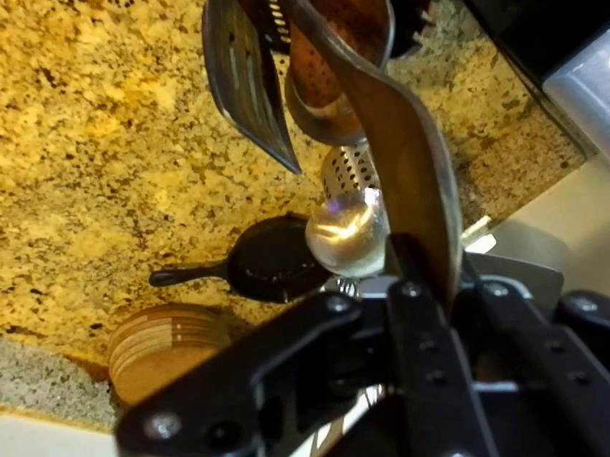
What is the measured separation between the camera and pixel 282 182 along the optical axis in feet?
2.206

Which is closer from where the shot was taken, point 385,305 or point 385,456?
point 385,456

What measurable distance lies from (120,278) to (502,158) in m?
0.533

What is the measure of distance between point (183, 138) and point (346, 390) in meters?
0.521

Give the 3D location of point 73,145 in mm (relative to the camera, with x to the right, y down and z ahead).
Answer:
(-249, -90, 585)

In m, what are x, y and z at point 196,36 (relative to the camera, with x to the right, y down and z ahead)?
(-0.106, -0.189, 0.526)

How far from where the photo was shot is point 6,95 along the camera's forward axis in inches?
21.05

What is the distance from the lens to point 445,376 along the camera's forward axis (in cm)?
8.8

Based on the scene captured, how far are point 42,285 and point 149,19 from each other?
400mm

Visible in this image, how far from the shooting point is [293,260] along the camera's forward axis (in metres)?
0.770

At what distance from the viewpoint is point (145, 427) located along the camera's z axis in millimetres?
83

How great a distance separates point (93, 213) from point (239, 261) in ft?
0.652

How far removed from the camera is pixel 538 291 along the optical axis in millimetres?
519

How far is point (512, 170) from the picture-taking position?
648 millimetres

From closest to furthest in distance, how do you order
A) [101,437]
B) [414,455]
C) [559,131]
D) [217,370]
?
[414,455], [217,370], [559,131], [101,437]

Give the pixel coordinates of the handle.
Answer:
(325, 37)

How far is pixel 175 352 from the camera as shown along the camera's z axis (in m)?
0.744

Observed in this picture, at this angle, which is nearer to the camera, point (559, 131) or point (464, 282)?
point (464, 282)
